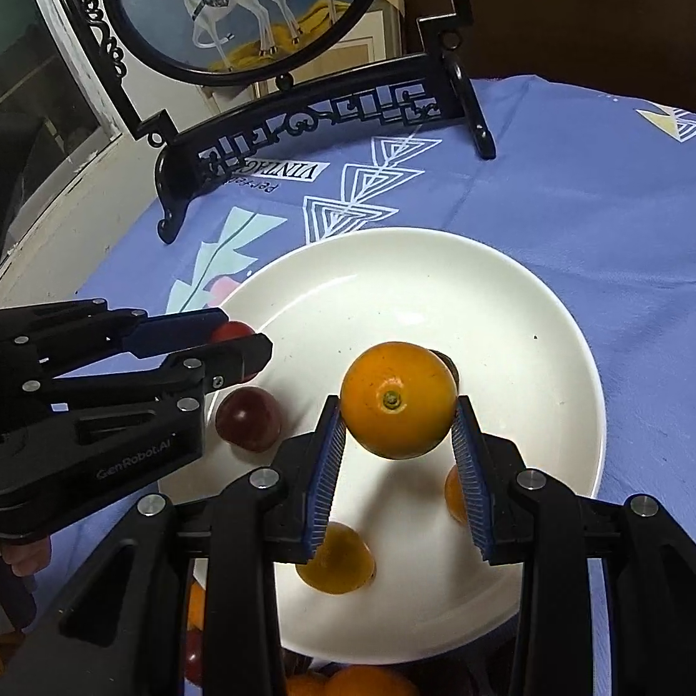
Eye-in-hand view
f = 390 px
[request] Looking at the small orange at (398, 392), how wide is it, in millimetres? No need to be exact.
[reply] 33
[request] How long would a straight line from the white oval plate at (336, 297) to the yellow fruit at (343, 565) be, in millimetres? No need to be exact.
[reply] 171
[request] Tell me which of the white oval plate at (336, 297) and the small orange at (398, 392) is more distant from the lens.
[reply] white oval plate
